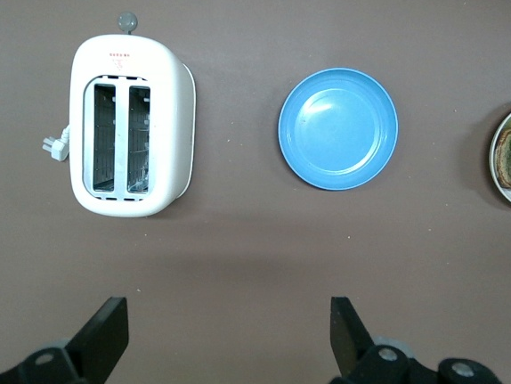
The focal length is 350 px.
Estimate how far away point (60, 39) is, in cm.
55.0
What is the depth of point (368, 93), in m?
0.568
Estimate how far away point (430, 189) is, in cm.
60.4
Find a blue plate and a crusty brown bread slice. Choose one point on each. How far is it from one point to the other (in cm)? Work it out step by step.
Blue plate: at (339, 117), depth: about 57.5 cm
Crusty brown bread slice: at (503, 152), depth: about 57.5 cm
Gap in the image plane: about 28.3 cm
Depth gap = 57.5 - 57.5 = 0.0 cm
Total distance = sqrt(gap in the image plane^2 + depth gap^2) = sqrt(28.3^2 + 0.0^2) = 28.3 cm
